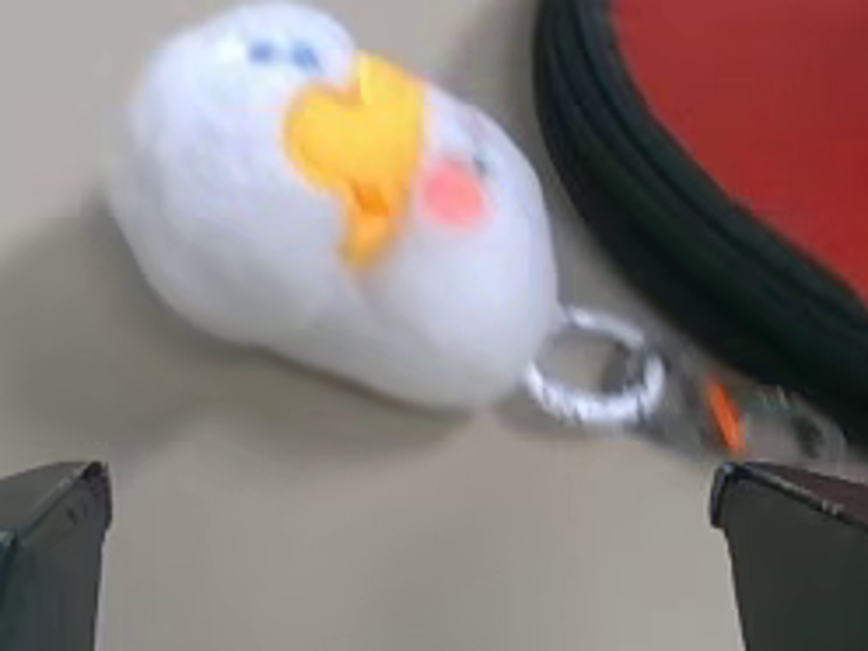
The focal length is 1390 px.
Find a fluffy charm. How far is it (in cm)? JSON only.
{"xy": [341, 218], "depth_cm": 17.4}
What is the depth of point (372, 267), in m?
0.177
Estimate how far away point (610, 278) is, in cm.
21.6
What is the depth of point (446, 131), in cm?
18.1
